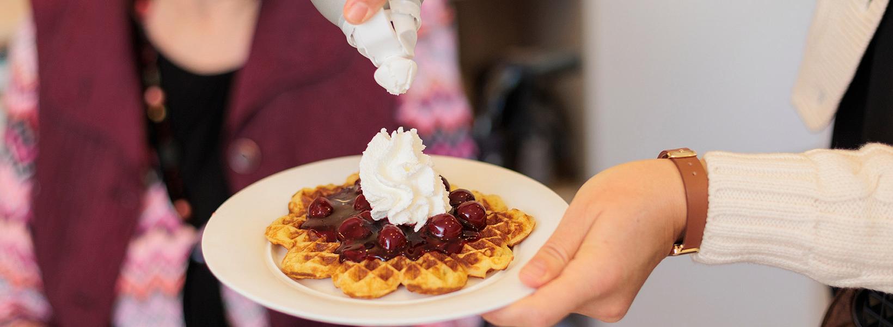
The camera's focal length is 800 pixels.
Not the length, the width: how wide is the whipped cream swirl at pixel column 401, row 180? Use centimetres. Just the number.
5.0
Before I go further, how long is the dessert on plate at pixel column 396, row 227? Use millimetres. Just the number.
173
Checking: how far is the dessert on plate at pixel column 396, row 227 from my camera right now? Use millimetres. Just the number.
509
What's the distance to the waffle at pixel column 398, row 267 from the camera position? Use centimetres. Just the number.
48.8
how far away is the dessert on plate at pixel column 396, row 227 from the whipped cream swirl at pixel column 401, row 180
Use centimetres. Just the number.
3.7
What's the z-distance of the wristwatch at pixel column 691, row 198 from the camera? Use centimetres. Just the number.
48.4
